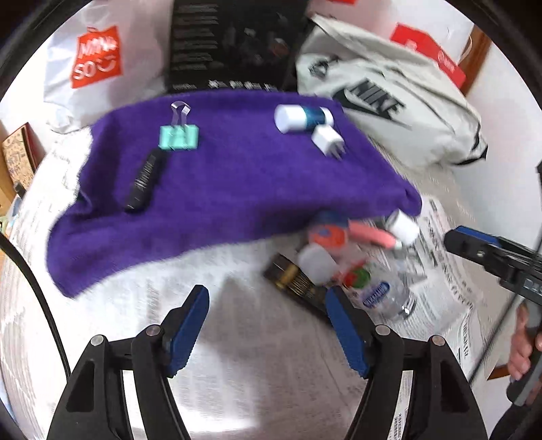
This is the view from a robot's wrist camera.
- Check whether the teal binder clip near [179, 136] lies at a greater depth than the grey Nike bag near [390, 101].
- No.
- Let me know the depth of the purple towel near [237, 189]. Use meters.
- Looks like 0.188 meters.
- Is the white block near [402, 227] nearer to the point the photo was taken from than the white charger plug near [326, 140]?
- Yes.
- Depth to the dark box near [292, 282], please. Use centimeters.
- Roughly 14.8 centimeters.
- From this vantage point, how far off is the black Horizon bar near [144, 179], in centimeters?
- Somewhere near 16.2 centimeters.
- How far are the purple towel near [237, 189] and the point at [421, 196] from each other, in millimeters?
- Approximately 272 millimeters.
